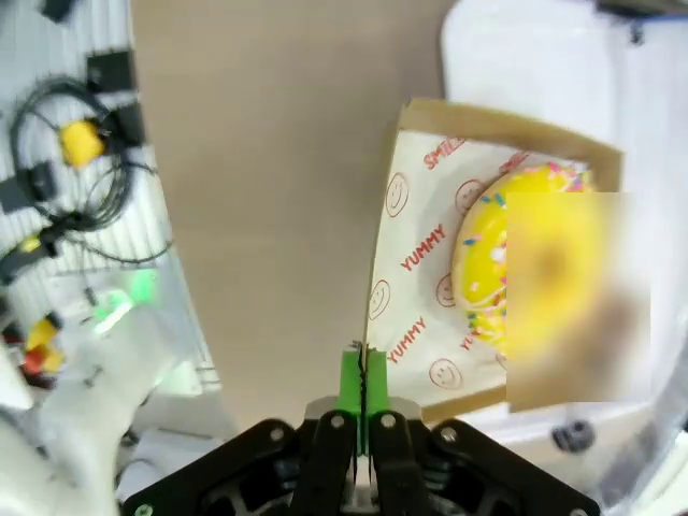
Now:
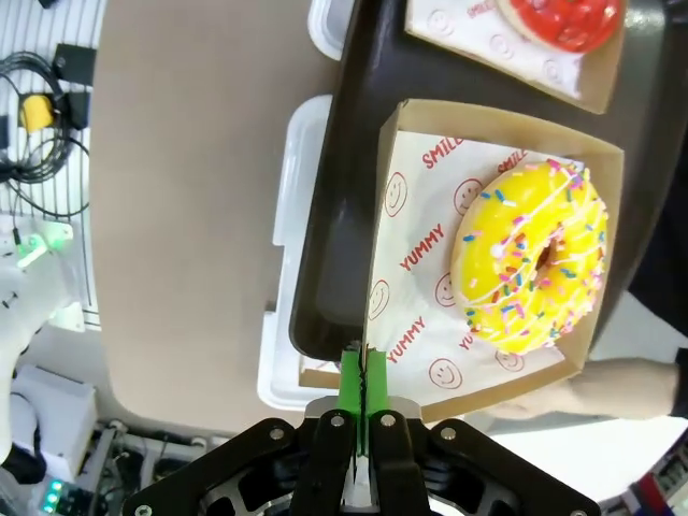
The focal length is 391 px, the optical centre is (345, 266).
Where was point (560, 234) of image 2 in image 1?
moved
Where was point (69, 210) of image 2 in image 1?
[151, 251]
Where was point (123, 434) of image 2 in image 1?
hidden
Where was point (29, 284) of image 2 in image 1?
[117, 351]
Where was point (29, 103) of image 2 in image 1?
[71, 136]
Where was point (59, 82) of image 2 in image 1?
[100, 98]
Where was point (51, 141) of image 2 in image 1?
[109, 173]
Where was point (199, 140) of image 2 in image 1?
[310, 95]
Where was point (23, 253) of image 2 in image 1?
[102, 315]
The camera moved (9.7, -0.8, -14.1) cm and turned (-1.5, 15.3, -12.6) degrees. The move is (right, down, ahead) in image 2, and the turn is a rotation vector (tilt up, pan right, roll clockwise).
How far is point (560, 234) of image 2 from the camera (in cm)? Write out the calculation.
Match in image 1: it moved, so can't triangulate
Depth by eye ≈ 15.0 cm
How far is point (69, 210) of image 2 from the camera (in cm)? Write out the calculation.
Match in image 1: (151, 251)
Lens distortion: too large to triangulate
Depth by eye ≈ 55.7 cm
